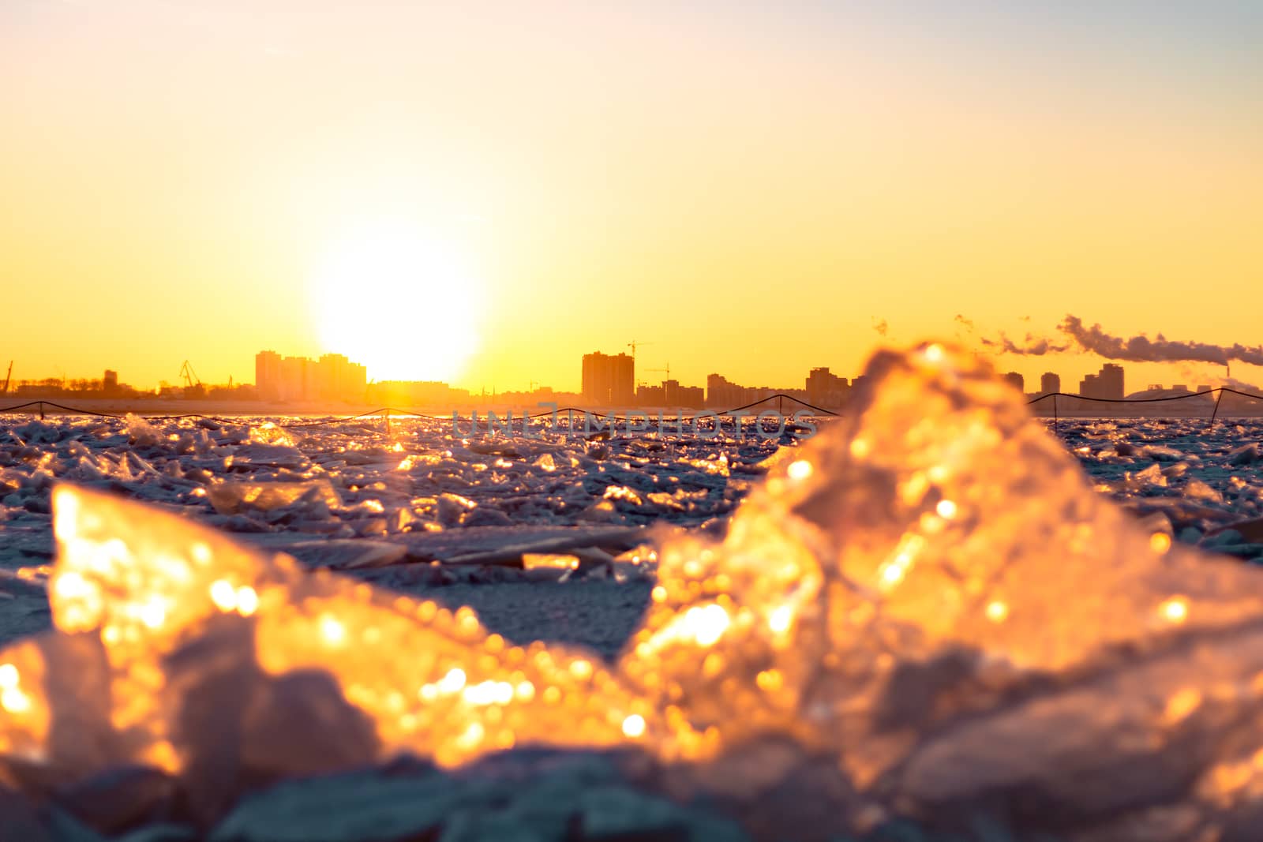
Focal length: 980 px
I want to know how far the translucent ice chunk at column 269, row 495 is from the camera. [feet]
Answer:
16.3 feet or so.
